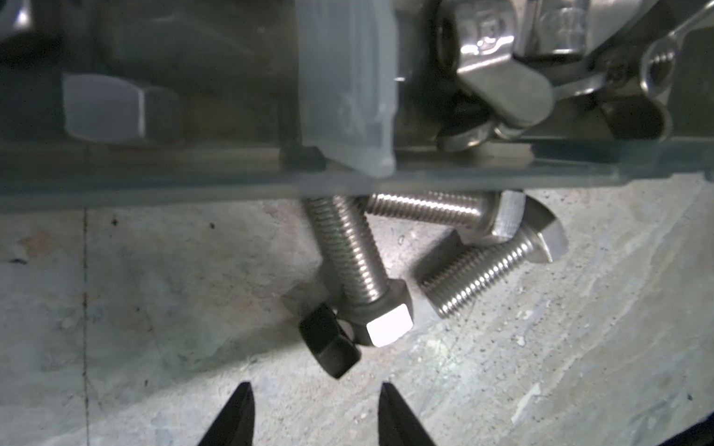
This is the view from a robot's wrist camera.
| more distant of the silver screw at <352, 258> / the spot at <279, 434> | spot at <279, 434> |
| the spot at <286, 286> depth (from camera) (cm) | 10.8 |
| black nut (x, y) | <330, 341> |
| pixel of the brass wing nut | Brass wing nut not found. |
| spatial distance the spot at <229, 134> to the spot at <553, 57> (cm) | 10.3 |
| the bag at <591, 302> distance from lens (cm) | Bag not visible. |
